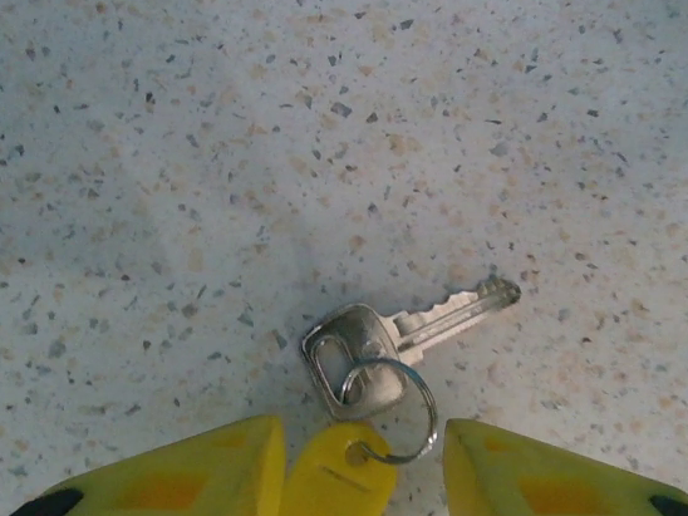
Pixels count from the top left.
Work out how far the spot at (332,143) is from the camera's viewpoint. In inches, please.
4.6 in or so.

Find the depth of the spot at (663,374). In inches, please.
Around 4.6 in.

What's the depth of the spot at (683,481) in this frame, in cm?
The camera is 11.3 cm from the spot at (683,481).

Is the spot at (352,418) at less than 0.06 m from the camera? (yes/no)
No

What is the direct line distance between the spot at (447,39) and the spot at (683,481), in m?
It comes to 0.122 m.

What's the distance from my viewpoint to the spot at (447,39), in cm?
Estimated at 12.2 cm.

